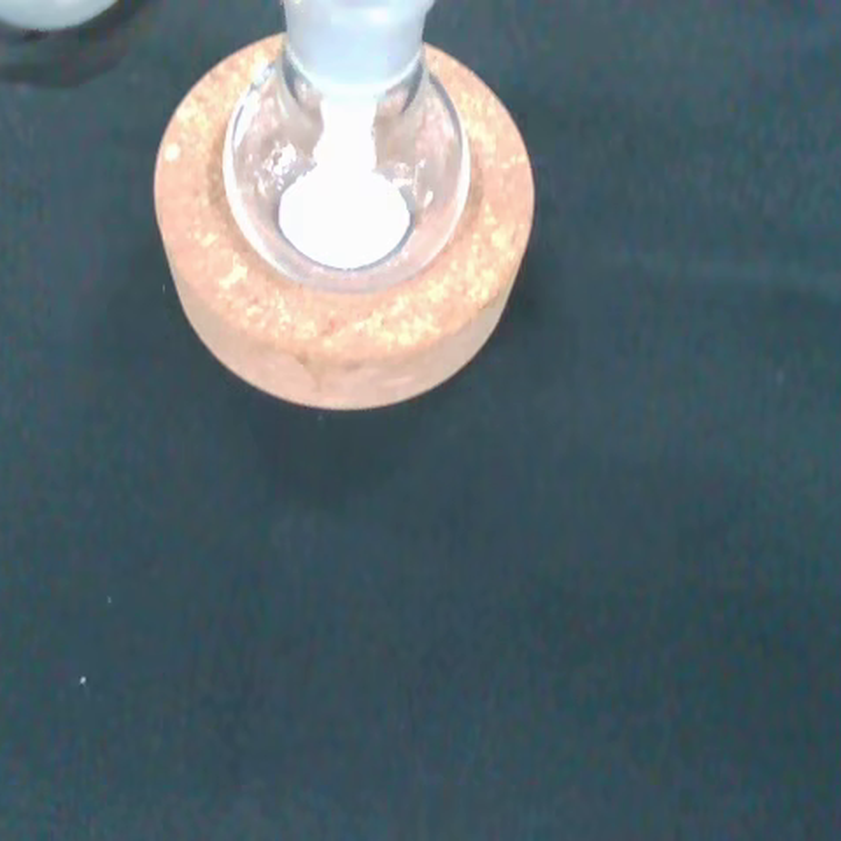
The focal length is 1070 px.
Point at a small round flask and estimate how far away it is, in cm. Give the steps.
Pixel: (346, 148)
Edge pixels: (225, 146), (466, 146)
Size in pixels = 466 − 225 = 241 px
Real size ≈ 4.9 cm
Distance = focal length × real size ÷ size in pixels = 1070 × 4.9 ÷ 241 = 21.8 cm
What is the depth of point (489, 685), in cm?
21.6
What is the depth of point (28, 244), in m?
0.243
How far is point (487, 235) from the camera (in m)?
0.219
